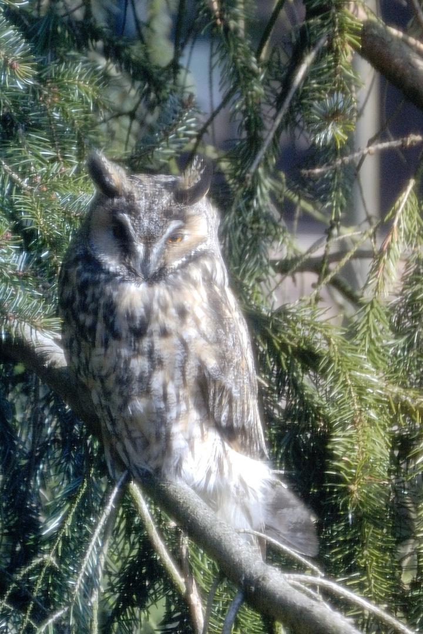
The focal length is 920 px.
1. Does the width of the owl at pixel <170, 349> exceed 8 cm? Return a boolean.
true
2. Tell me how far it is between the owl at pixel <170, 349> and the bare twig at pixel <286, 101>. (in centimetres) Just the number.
20.7
